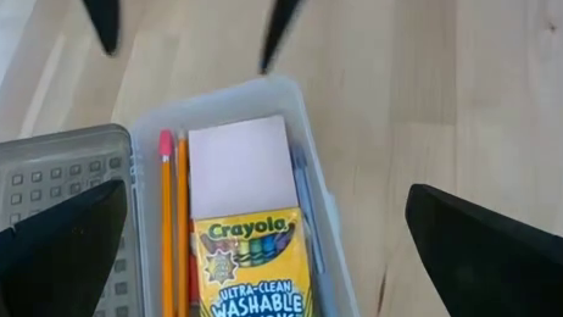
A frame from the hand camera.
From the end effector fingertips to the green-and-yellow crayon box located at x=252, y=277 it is 5.9 in.
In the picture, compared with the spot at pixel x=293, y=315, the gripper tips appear higher.
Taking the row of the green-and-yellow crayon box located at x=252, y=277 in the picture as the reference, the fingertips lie above it.
